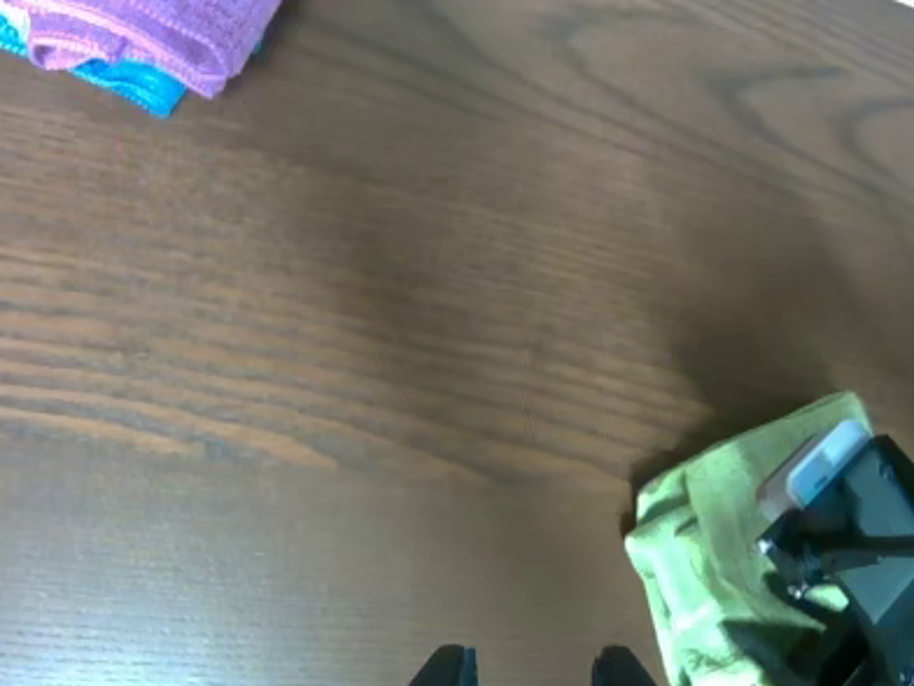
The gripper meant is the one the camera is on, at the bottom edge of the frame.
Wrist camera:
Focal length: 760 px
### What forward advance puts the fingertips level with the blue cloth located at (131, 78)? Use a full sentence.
The forward offset of the blue cloth located at (131, 78) from the gripper's fingertips along the tool axis is 29.1 cm.

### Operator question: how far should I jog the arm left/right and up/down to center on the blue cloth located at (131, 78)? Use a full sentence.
Centering the claw on the blue cloth located at (131, 78) means moving it 17.5 cm left and 6.0 cm up.

